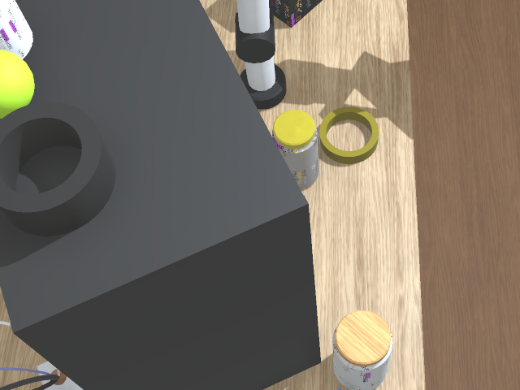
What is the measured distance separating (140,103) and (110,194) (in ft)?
0.328

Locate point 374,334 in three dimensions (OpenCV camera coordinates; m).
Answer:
(0.147, 0.179, 0.996)

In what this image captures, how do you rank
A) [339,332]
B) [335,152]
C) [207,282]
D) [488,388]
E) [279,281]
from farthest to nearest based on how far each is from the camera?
[488,388] → [335,152] → [339,332] → [279,281] → [207,282]

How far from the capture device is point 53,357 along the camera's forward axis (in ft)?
2.362

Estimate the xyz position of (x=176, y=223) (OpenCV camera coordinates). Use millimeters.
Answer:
(-73, 25, 677)

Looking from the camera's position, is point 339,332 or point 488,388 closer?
point 339,332

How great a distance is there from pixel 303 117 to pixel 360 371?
38.5 cm

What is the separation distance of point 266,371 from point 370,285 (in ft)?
0.746

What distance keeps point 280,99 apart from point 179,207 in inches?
27.03

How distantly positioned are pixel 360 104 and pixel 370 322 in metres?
0.461

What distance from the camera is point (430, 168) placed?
2026 mm

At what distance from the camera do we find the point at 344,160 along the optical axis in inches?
50.08

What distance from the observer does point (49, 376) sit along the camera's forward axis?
1.098m

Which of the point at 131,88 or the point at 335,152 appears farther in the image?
the point at 335,152

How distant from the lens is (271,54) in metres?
1.219

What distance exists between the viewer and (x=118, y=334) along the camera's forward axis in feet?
2.419

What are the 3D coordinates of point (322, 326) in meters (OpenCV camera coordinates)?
(0.093, 0.196, 1.159)

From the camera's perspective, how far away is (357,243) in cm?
121.5

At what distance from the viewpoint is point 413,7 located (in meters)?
2.273

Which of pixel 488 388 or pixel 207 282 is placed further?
pixel 488 388

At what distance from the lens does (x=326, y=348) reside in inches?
44.99

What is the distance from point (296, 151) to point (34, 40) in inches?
18.69

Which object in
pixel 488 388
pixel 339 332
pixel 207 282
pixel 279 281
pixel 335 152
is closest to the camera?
pixel 207 282
